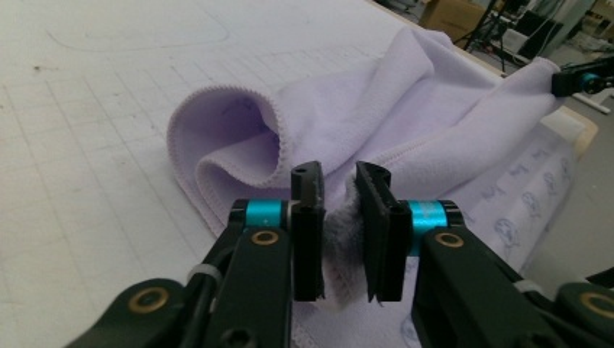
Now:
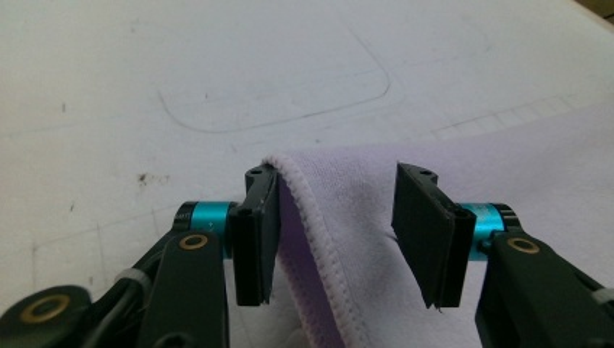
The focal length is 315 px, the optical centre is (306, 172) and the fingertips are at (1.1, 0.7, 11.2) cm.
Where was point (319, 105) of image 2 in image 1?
[173, 42]
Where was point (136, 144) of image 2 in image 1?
[30, 53]
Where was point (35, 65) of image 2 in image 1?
out of view
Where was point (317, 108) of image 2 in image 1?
[172, 43]
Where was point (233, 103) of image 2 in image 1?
[108, 39]
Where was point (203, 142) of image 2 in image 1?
[84, 55]
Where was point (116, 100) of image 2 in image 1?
[11, 32]
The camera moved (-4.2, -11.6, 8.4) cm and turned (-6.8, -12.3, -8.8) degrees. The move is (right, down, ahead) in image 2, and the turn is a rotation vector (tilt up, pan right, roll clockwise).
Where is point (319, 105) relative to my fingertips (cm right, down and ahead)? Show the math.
Match in image 1: (173, 42)
Lens distortion: small
Without the rotation = (173, 42) rotated by (6.8, 12.3, 8.8) degrees = (265, -9)
Parallax in y = -9 - 105 = -114 px
Pixels from centre = -9 - 172 = -181 px
Depth = (focal length * move down - pixels from centre * move ahead) / parallax = (315 * (-11.6) - (-181) * 8.4) / (-114) = (-3654 - (-1520.4)) / (-114) = -2133.6 / (-114) = 18.7 cm
Right of the camera = (x - centre x) * depth / focal length = (319 - 306) * 18.7 / 315 = 0.8 cm
Down from the camera = (y - centre y) * depth / focal length = (105 - 172) * 18.7 / 315 = -4.0 cm
From the fingertips = (right, down, depth) - fingertips = (0.8, -4.0, 18.7) - (1.1, 0.7, 11.2) = (-0.3, -4.7, 7.5) cm
Between the fingers? no
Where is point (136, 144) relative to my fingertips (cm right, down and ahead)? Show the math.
Match in image 1: (30, 53)
Lens distortion: small
Without the rotation = (30, 53) rotated by (6.8, 12.3, 8.8) degrees = (142, -5)
Parallax in y = -5 - 144 = -149 px
Pixels from centre = -5 - 172 = -177 px
Depth = (focal length * move down - pixels from centre * move ahead) / parallax = (315 * (-11.6) - (-177) * 8.4) / (-149) = (-3654 - (-1486.8)) / (-149) = -2167.2 / (-149) = 14.5 cm
Right of the camera = (x - centre x) * depth / focal length = (136 - 306) * 14.5 / 315 = -7.8 cm
Down from the camera = (y - centre y) * depth / focal length = (144 - 172) * 14.5 / 315 = -1.3 cm
From the fingertips = (right, down, depth) - fingertips = (-7.8, -1.3, 14.5) - (1.1, 0.7, 11.2) = (-8.9, -2.0, 3.3) cm
Between the fingers? no
